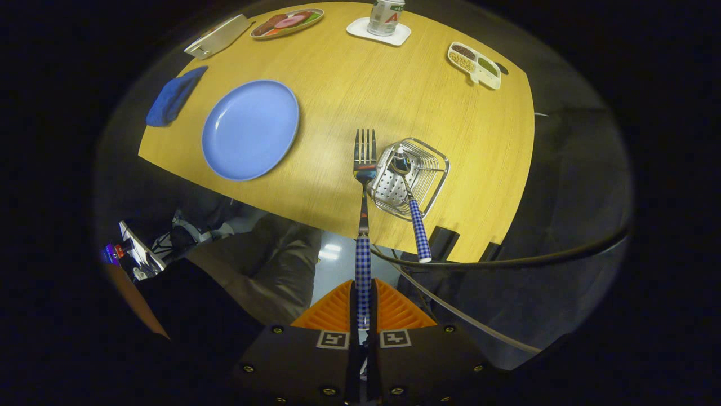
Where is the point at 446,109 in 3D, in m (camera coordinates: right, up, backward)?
(0.155, 0.222, -0.278)

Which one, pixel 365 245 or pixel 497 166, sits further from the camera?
pixel 497 166

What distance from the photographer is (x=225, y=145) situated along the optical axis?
25.3 centimetres

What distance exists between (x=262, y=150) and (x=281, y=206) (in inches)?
4.69

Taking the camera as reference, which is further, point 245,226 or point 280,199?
point 245,226

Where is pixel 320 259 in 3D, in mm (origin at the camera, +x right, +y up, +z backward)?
(-255, -324, -1008)

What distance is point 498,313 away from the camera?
460mm

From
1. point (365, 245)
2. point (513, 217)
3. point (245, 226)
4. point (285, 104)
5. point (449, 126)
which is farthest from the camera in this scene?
point (245, 226)

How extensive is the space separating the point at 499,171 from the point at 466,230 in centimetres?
16.9

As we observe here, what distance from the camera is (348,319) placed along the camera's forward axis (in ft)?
0.27

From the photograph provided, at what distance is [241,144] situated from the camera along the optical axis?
0.26 meters

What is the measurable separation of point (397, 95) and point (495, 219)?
36.2 centimetres

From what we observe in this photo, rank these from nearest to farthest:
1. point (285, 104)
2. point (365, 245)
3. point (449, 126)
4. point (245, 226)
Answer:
point (365, 245), point (285, 104), point (449, 126), point (245, 226)

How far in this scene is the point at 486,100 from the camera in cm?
27.0

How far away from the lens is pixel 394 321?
0.08 meters

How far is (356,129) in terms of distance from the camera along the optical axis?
0.28m

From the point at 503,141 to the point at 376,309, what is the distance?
1.445ft

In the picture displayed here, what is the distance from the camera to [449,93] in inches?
10.53

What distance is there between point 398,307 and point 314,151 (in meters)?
0.28

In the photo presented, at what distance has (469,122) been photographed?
0.938 feet

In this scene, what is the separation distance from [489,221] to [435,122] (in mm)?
266

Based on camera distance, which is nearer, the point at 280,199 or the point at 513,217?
the point at 280,199

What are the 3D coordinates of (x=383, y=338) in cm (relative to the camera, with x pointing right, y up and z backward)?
(0.8, -6.4, -6.1)
